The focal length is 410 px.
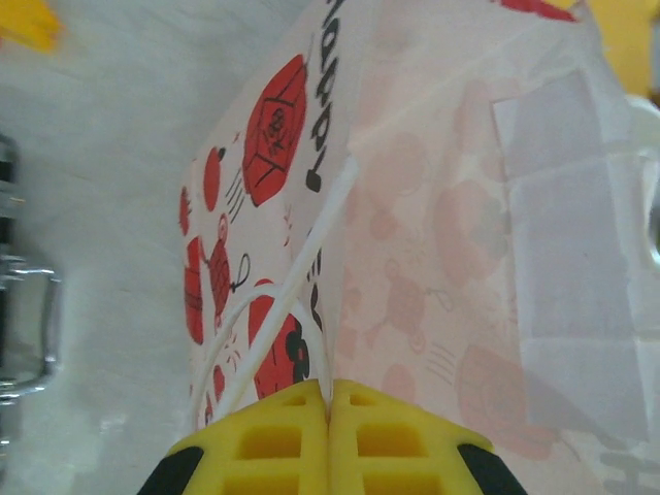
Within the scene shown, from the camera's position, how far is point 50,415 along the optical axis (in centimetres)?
33.8

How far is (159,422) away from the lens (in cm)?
36.3

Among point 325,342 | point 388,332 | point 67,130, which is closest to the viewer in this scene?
point 325,342

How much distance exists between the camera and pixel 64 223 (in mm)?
339

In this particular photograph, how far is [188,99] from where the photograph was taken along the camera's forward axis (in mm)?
365

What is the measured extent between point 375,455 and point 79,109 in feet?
1.242

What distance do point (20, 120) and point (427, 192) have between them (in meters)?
0.334

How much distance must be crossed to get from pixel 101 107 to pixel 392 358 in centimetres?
31.8

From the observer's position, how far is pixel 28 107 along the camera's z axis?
0.330 m

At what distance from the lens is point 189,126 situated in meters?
0.366

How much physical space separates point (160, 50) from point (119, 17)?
0.041m

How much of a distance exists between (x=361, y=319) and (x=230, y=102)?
10.21 inches

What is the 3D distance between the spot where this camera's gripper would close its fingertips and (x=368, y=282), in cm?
12.5

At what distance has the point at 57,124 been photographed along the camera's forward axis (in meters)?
0.336

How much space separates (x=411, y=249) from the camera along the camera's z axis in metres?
0.212

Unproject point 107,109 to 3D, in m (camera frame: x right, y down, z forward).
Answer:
(-0.187, -0.120, 0.346)

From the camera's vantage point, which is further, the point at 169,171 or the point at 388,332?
the point at 169,171

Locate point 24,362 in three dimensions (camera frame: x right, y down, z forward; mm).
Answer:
(-247, 93, 329)

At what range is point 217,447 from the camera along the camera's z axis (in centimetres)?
6.3

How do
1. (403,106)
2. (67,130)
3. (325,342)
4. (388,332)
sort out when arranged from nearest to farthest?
(325,342)
(403,106)
(388,332)
(67,130)

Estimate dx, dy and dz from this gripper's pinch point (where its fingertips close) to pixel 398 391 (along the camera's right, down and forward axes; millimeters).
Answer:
(38, 38, 115)

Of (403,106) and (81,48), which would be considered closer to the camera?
(403,106)

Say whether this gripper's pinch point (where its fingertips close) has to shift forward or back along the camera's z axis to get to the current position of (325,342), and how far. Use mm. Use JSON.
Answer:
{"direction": "back", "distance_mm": 30}

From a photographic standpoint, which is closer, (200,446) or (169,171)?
(200,446)

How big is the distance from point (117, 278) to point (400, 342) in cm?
26.2

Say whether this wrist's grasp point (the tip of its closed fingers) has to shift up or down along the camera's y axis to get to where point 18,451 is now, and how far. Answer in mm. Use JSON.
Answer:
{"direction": "down", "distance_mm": 132}

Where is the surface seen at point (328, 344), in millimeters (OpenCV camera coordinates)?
(1, 15, 62)
